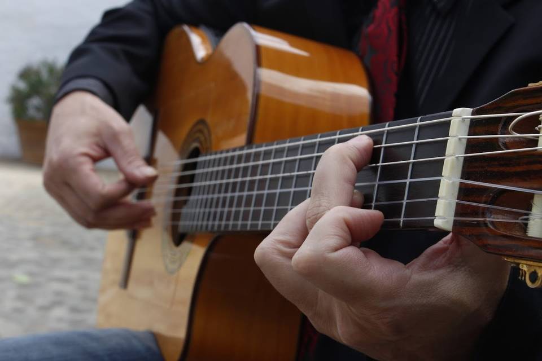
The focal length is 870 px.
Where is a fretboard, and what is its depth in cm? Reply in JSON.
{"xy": [296, 163], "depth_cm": 44.7}
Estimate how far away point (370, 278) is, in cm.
39.0
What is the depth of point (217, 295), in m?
0.532
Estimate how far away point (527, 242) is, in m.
0.356
